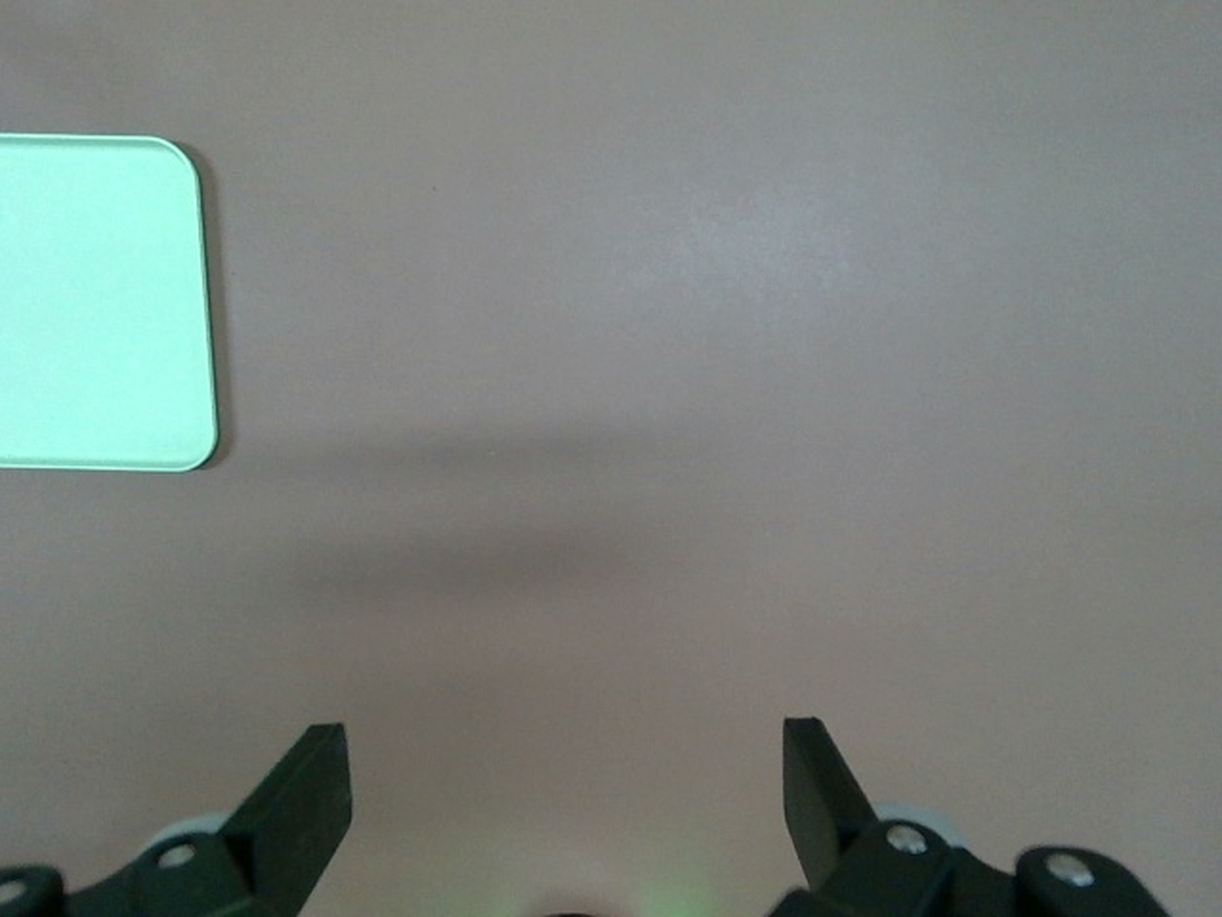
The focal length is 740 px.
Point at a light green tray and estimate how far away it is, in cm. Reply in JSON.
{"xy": [104, 287], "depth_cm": 59.9}
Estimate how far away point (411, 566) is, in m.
0.639
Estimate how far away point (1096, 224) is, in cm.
57.0
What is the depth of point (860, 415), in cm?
60.3
